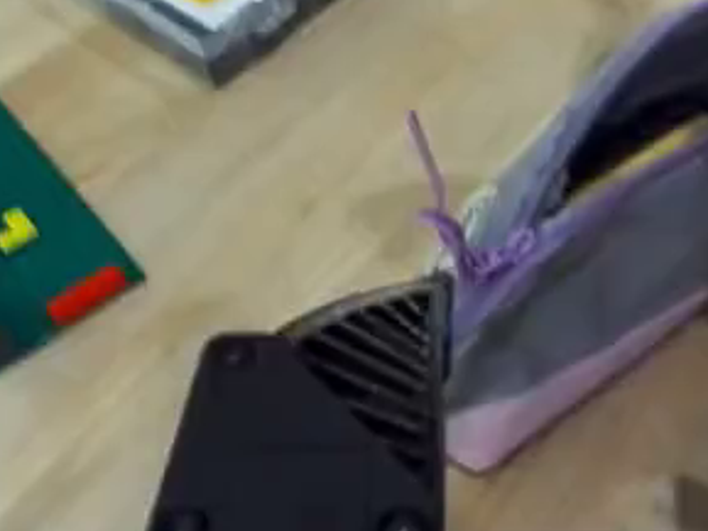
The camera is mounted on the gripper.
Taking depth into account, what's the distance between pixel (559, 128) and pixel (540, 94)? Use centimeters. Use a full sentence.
A string stretched from pixel (559, 128) to pixel (540, 94) would measure 15.0 cm.
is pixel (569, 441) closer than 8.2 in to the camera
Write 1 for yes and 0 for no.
0
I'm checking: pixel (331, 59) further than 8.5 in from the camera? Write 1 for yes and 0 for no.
1
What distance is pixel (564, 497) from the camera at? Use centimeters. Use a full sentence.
In this image, the depth of pixel (564, 497) is roughly 33.8 cm.
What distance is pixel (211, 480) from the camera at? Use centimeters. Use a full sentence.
From the viewpoint of this photo, pixel (211, 480) is 10.4 cm away.
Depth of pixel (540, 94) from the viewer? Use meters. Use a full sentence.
The depth of pixel (540, 94) is 0.447 m.
